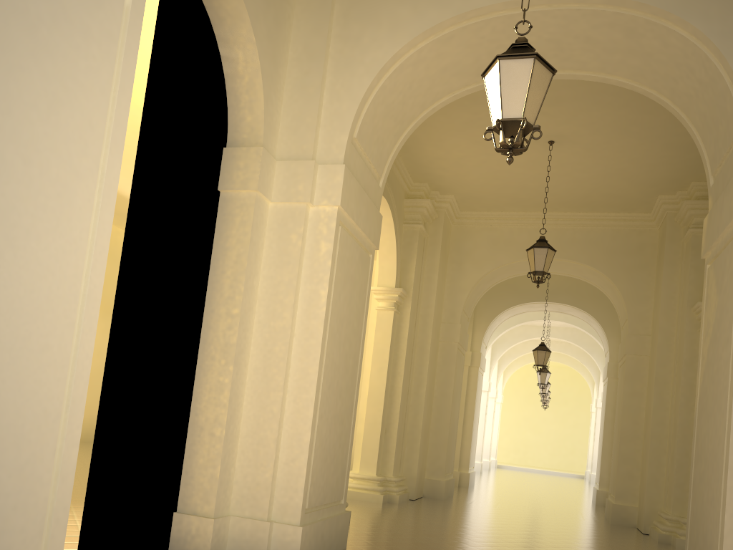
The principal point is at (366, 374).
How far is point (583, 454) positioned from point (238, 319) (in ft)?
118

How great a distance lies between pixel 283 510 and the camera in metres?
6.06

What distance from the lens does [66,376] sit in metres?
2.98

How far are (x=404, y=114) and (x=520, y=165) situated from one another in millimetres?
5214

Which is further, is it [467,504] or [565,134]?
[467,504]

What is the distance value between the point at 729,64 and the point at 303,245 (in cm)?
408

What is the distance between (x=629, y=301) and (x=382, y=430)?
6007 millimetres

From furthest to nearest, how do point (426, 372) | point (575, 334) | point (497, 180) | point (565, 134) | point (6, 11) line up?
point (575, 334) > point (426, 372) > point (497, 180) > point (565, 134) > point (6, 11)

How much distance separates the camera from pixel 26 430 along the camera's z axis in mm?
2779

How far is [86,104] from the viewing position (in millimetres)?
2958

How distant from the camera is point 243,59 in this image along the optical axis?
5.95m

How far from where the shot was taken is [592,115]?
9.71 metres

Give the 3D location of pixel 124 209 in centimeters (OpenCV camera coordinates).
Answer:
(-678, -464, 1758)

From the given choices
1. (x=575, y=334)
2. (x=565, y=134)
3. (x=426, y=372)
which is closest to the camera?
(x=565, y=134)

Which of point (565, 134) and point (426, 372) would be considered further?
point (426, 372)

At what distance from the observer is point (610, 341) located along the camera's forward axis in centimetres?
1770

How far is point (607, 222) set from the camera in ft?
44.7

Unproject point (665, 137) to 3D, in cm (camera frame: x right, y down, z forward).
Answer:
(482, -383, 1010)

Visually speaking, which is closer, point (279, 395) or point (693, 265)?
point (279, 395)

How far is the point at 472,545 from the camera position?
850 cm

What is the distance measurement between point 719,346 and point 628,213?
8.77 m

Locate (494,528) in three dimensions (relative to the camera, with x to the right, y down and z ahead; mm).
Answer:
(2125, 2545, 10424)

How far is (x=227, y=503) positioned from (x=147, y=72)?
768 centimetres
